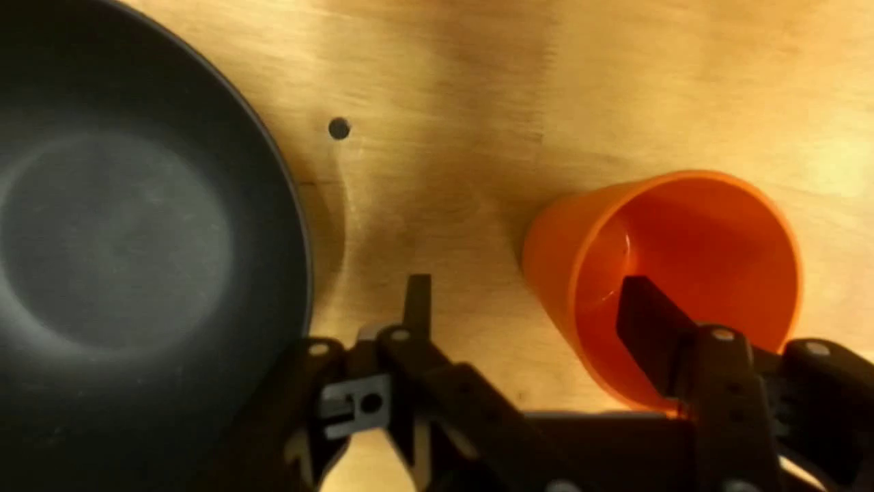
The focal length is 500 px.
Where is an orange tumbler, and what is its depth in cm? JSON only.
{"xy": [684, 227], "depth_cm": 19.9}
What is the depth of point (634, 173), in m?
0.23
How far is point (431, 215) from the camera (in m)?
0.22
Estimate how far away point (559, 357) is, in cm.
24.1
